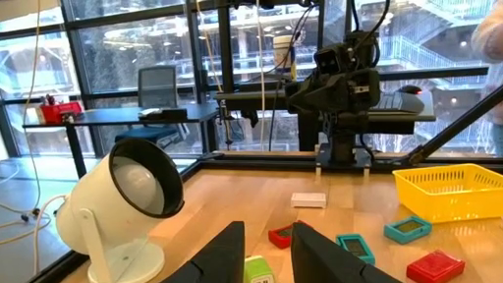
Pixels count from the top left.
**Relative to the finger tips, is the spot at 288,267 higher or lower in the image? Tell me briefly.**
The spot at 288,267 is lower in the image.

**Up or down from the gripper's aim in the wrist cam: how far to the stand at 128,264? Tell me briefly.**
That's 8.0 inches down, gripper frame.

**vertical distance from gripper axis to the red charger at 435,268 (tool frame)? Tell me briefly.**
Nudge it 6.7 inches down.

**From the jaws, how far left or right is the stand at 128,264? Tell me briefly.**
6.3 inches left, roughly.

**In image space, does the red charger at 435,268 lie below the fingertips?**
Yes.

